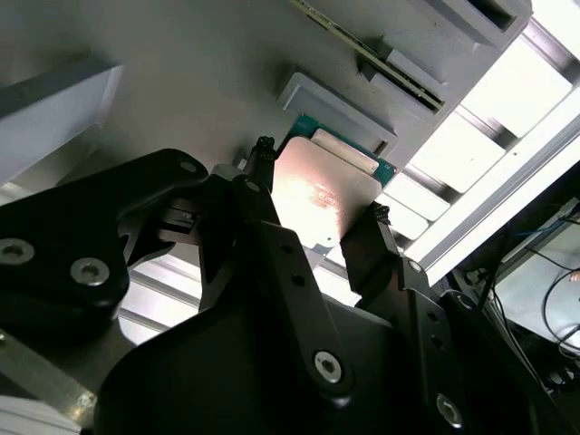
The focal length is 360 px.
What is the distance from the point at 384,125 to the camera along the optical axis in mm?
174

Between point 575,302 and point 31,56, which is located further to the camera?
point 575,302

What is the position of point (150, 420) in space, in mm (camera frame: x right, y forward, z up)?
(-20, 51, -29)

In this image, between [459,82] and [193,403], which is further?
[459,82]

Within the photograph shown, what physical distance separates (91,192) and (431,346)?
0.084 metres

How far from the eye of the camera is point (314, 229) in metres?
0.151

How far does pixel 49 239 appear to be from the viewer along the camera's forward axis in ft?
0.216

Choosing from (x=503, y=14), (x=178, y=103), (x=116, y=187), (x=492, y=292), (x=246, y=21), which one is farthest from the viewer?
(x=492, y=292)

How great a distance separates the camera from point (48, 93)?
0.398 feet

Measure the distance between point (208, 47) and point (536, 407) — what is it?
0.167m

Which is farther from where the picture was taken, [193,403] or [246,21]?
[246,21]

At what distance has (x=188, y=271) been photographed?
0.241 m

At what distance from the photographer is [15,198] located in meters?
0.210

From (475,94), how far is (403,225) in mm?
81

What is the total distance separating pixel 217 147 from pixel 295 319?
13.3 cm

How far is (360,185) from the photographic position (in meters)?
0.140

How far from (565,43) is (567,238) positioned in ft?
3.865

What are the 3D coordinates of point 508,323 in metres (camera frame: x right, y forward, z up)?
(0.834, 1.347, -0.406)

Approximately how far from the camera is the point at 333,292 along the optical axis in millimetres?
248

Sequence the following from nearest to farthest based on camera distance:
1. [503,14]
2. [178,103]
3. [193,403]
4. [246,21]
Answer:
[193,403] → [503,14] → [246,21] → [178,103]

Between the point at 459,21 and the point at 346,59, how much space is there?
46mm

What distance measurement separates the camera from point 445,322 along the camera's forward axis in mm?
93

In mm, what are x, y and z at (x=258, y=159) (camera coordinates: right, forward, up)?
(-11, 130, 20)
